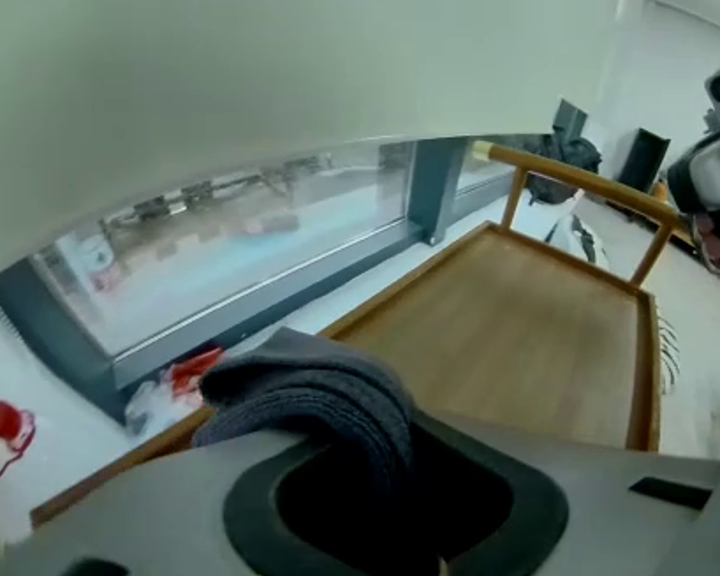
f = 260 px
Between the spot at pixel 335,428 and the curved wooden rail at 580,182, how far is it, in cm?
42.7 cm
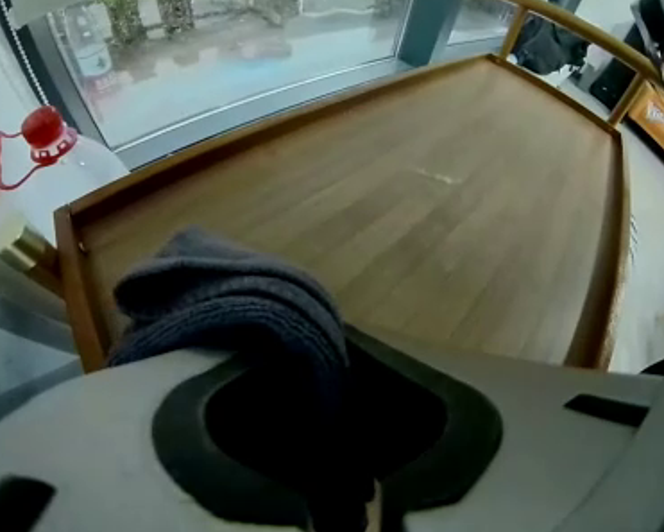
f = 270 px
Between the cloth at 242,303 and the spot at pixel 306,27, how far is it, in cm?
71.0 cm
